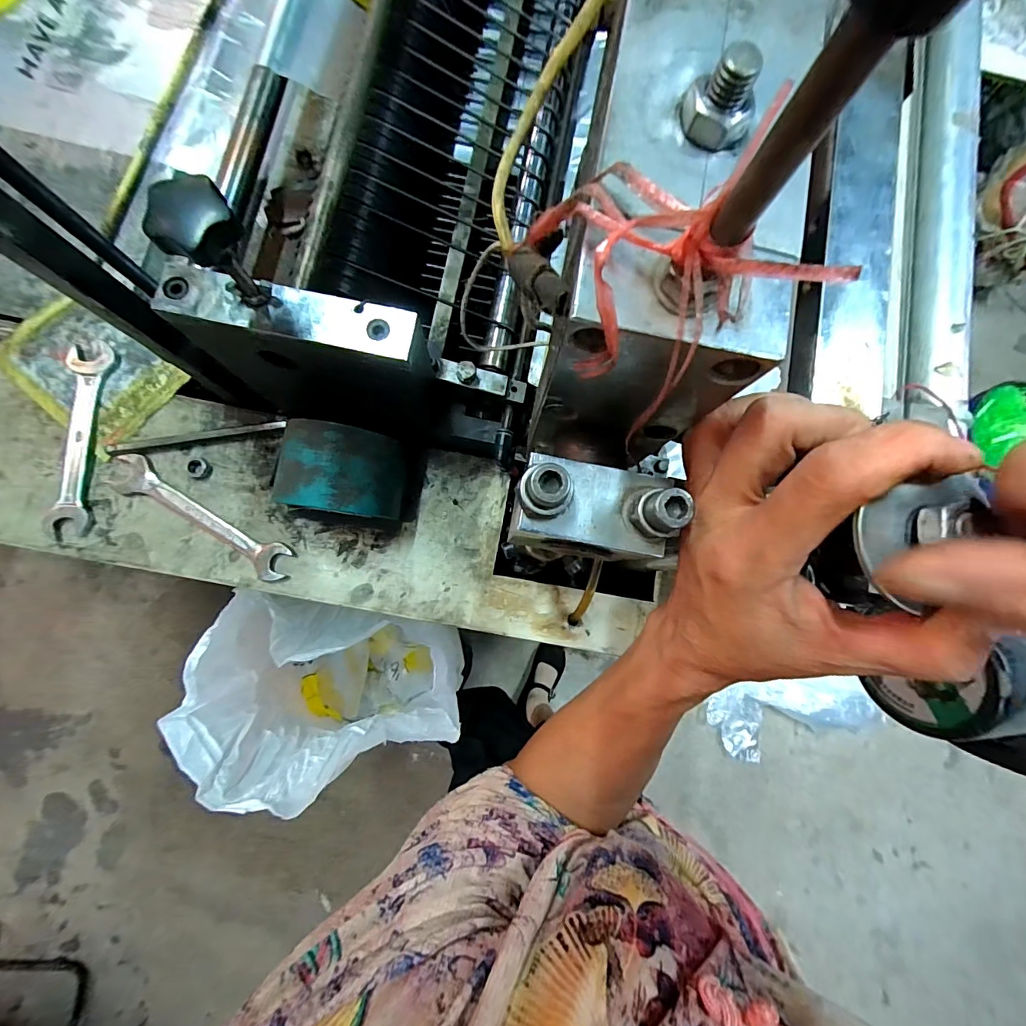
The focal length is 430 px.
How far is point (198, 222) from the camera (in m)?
0.18
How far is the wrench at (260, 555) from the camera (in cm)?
37.8
